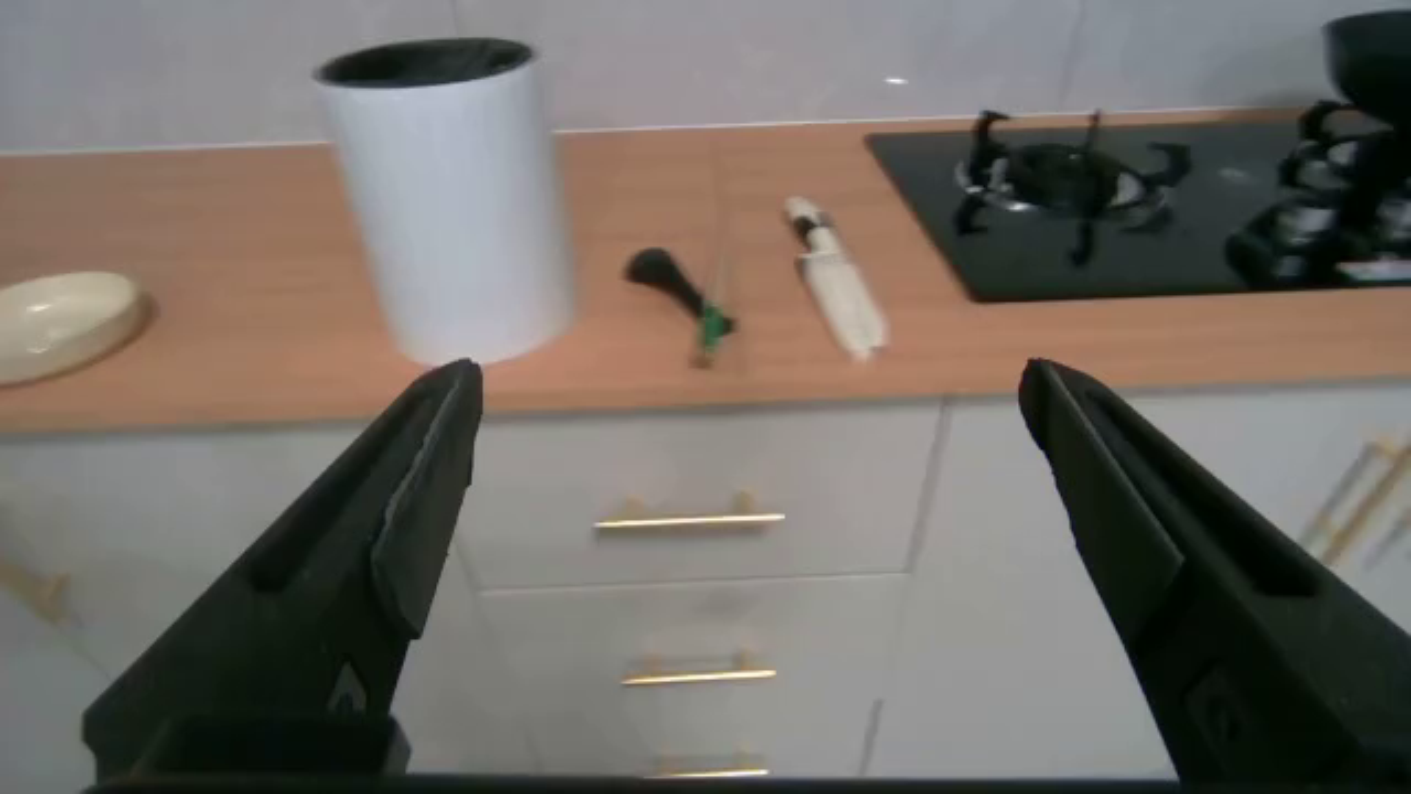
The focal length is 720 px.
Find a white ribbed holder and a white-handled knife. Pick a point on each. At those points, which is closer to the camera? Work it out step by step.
White ribbed holder: at (442, 199), depth ≈ 37.9 cm
White-handled knife: at (834, 274), depth ≈ 49.9 cm
Compare the depths: 37.9 < 49.9
Closer: white ribbed holder
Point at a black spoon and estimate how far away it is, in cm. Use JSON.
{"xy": [660, 279], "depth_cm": 50.0}
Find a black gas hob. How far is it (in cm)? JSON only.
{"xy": [1147, 199], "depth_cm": 59.6}
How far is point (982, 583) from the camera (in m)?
0.560
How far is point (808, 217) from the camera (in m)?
0.565
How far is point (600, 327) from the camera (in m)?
0.471
